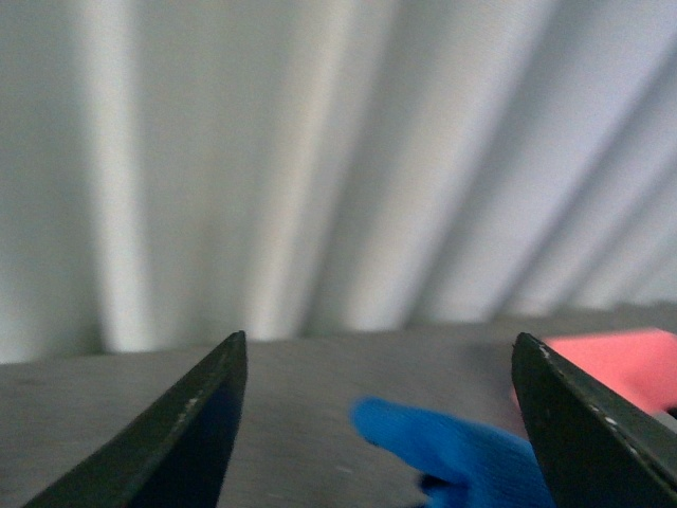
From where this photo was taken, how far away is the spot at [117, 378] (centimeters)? 48.6 cm
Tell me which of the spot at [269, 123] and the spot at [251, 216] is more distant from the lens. The spot at [251, 216]
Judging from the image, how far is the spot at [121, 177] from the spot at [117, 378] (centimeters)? 24.1 cm
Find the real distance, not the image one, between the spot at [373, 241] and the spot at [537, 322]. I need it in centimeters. 35.1 cm
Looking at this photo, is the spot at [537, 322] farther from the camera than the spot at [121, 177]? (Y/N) Y
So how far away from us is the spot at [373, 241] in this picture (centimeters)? 47.9 cm
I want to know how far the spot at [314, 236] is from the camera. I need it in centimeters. 44.0 cm
